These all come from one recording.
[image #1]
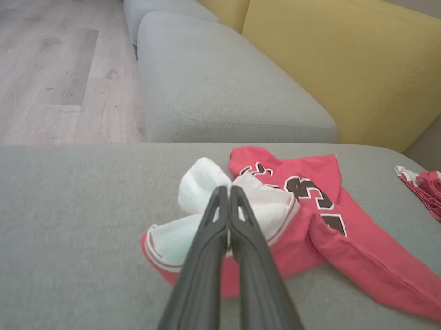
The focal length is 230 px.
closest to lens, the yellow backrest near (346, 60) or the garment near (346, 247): the garment
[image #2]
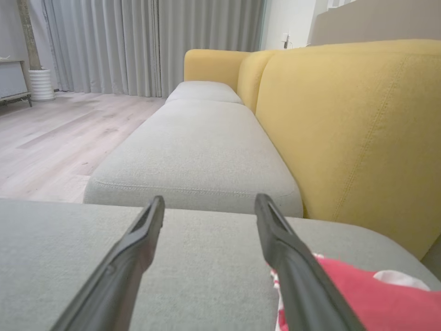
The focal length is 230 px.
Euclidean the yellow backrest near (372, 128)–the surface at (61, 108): 117.5 inches
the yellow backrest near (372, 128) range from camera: 17.6 inches
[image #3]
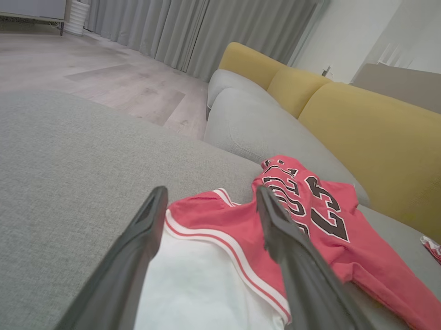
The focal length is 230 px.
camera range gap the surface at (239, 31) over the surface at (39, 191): 122.7 inches
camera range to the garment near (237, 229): 8.6 inches
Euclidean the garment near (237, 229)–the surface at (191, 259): 2.2 inches
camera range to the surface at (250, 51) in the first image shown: 39.5 inches
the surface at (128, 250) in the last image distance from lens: 2.7 inches
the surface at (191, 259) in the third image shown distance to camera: 7.3 inches
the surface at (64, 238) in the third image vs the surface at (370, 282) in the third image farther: the surface at (370, 282) in the third image
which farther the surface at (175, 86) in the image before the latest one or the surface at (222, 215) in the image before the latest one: the surface at (175, 86) in the image before the latest one
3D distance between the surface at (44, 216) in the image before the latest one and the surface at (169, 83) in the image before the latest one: 135.2 inches
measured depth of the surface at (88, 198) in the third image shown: 8.3 inches
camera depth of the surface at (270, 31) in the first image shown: 45.2 inches
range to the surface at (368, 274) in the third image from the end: 8.9 inches
